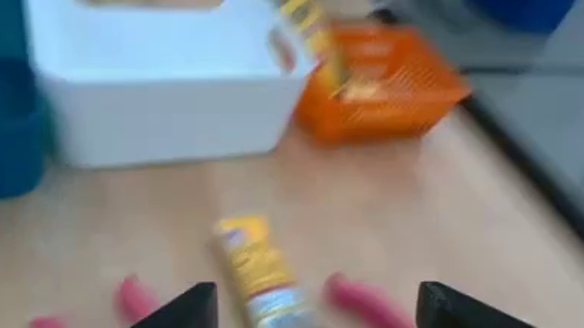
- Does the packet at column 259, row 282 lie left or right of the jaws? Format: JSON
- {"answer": "left"}
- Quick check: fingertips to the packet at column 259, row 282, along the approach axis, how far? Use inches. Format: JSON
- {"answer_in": 6.8}
